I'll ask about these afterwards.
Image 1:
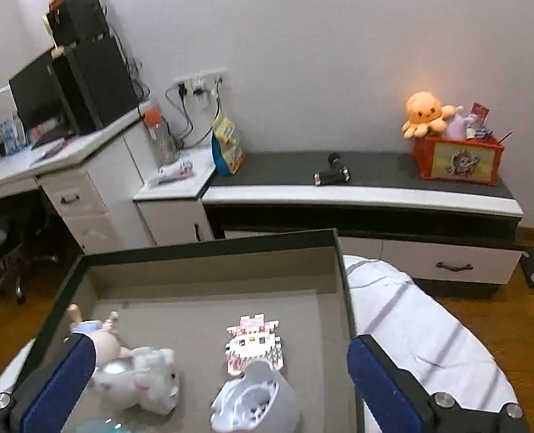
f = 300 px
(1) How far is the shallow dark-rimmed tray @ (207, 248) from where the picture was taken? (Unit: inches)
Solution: 11.2 inches
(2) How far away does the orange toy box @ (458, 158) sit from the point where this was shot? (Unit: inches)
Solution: 35.2 inches
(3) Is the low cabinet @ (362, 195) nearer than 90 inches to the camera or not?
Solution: Yes
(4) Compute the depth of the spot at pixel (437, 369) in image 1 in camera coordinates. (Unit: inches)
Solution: 7.6 inches
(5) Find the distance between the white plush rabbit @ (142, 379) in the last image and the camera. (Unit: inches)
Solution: 6.9 inches
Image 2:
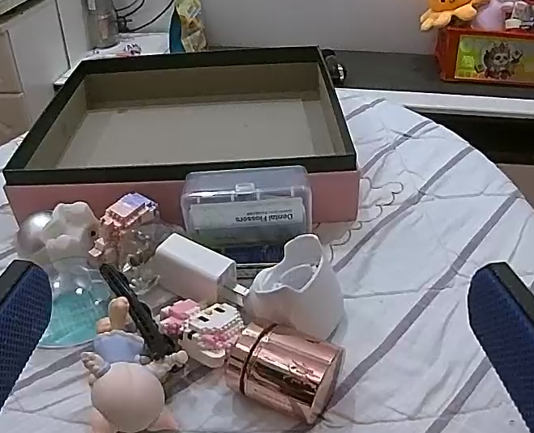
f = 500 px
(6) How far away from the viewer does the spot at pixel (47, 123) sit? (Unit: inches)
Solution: 17.5 inches
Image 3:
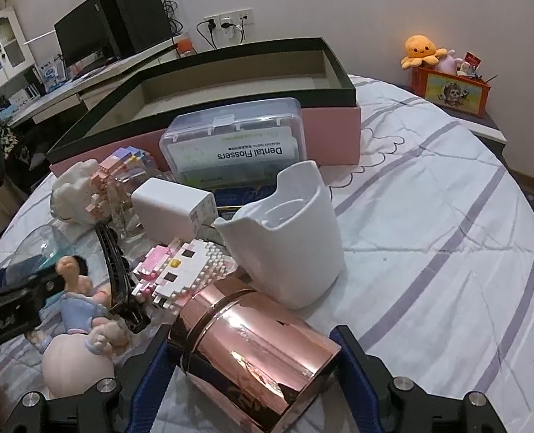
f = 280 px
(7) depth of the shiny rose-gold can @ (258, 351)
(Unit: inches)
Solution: 3.2 inches
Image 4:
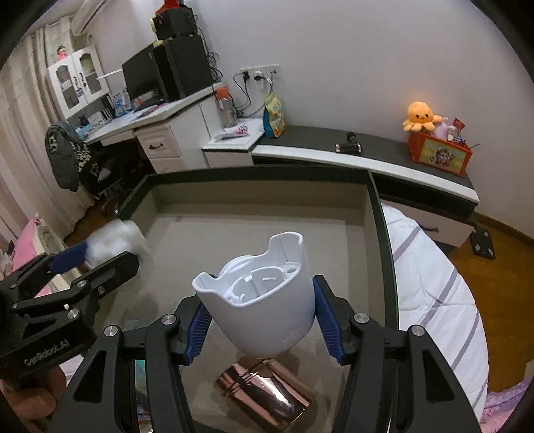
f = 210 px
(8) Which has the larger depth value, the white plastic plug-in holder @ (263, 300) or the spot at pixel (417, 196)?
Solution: The spot at pixel (417, 196)
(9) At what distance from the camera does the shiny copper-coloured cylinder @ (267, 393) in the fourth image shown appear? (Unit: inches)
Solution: 3.5 inches
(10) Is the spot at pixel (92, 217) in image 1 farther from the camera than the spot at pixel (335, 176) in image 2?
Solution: Yes
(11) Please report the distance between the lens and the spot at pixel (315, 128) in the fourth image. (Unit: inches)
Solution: 41.5 inches
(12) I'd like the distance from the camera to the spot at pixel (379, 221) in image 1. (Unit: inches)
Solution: 37.7 inches
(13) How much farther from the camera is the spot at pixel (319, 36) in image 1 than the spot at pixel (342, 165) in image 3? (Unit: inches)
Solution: 30.1 inches
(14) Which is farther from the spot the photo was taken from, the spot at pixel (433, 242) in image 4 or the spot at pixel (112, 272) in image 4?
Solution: The spot at pixel (433, 242) in image 4
